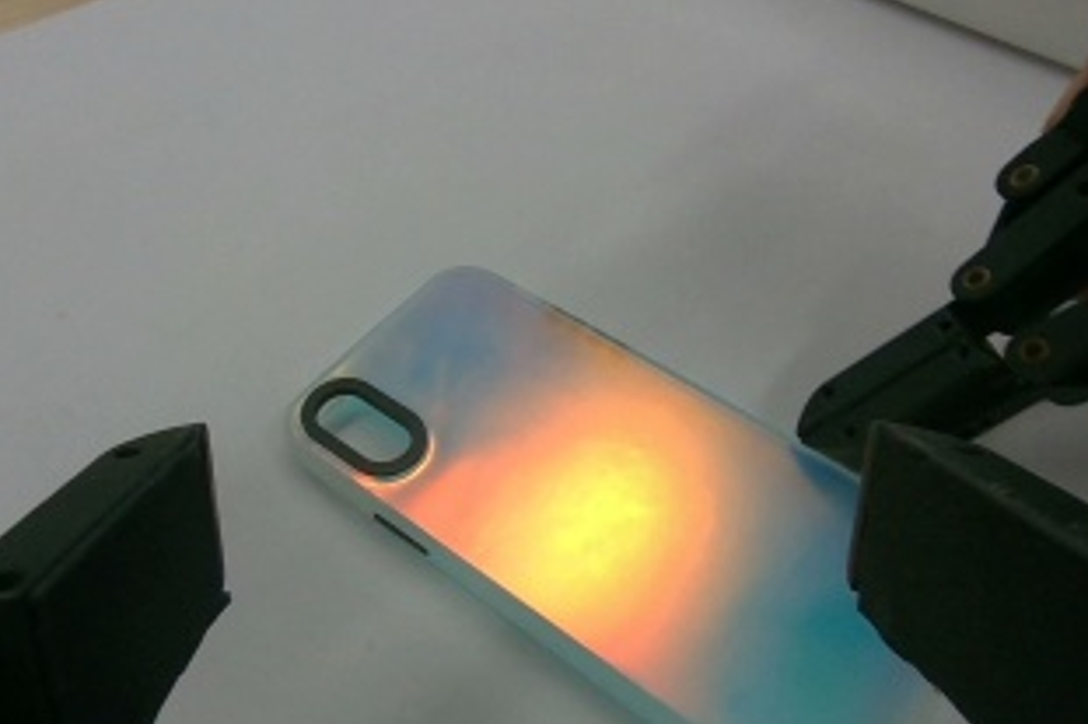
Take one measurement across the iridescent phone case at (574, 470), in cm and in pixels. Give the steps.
True span: about 15.4 cm
Opposite edges: (380, 327), (915, 721)
Apparent span = sqrt((915 - 380)^2 + (721 - 327)^2) = 664 px
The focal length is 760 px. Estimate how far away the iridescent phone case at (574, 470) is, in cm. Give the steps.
Depth = focal length * true span / apparent span = 760 * 15.4 / 664 = 17.6 cm
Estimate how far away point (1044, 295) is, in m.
0.15
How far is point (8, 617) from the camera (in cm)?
6.1
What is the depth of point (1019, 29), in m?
0.29
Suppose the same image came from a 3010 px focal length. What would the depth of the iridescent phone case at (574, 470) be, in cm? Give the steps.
Depth = focal length * true span / apparent span = 3010 * 15.4 / 664 = 69.8 cm
